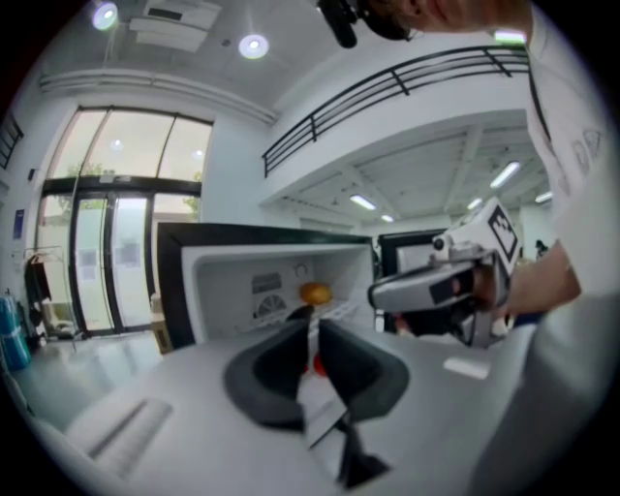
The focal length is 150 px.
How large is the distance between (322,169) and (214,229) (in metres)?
2.13

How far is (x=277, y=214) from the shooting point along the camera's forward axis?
3371mm

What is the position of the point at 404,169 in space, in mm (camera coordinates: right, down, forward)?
(1746, -1478, 2266)

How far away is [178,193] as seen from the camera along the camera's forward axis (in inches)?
83.96

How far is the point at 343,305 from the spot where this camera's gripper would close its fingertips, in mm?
289

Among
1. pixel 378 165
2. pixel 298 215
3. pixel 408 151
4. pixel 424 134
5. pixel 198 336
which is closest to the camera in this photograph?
pixel 198 336

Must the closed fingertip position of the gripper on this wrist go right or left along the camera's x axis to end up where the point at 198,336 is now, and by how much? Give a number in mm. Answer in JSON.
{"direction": "left", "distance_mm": 108}

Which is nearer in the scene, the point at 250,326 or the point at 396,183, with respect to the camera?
the point at 250,326

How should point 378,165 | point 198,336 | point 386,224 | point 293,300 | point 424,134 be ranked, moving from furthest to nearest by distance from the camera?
point 386,224
point 378,165
point 424,134
point 293,300
point 198,336

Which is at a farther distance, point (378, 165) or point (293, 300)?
point (378, 165)

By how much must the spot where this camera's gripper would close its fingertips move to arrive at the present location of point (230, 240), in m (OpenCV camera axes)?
(-0.086, -0.060, 0.019)

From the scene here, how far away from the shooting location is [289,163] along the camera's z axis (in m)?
2.36

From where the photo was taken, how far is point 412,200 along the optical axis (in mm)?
3646

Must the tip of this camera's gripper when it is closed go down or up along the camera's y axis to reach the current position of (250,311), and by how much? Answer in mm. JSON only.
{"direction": "down", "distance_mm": 104}

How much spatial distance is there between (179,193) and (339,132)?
2.99m

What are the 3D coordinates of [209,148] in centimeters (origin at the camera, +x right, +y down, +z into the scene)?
(-210.9, -206.9, 232.8)

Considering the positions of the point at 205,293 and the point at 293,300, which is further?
the point at 293,300

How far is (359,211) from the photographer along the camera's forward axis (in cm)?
480.3

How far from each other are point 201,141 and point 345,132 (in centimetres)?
312.5

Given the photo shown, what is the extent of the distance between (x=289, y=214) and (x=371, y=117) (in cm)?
270.4

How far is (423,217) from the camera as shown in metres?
4.85

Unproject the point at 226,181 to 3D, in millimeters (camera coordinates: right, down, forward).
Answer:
(-1728, -1351, 2581)

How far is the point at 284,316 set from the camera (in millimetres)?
348

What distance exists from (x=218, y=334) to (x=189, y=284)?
24.7cm

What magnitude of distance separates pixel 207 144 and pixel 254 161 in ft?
3.77

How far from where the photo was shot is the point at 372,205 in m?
3.59

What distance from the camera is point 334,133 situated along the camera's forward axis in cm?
169.4
